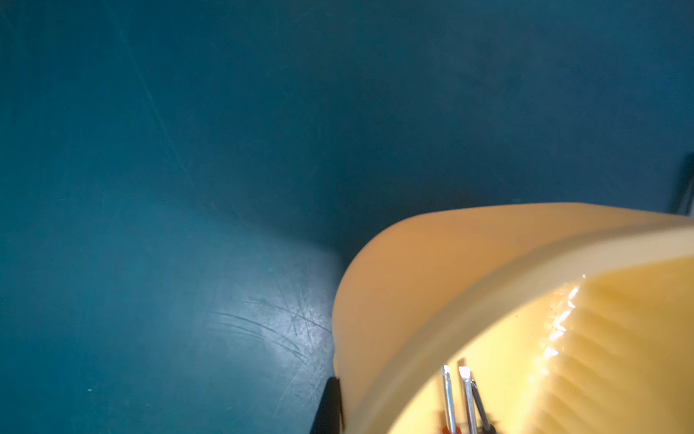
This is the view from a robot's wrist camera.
Is point x=121, y=292 more distant from the camera than 20 cm? Answer yes or no.
no

please estimate depth for point x=379, y=136
Tell me briefly.
Roughly 13.1 cm.

what depth is point x=108, y=231 at
Answer in a sentence.
It's 12.9 cm away.

18 cm — is point x=301, y=254 closer than that to the camera? Answer yes or no.
yes

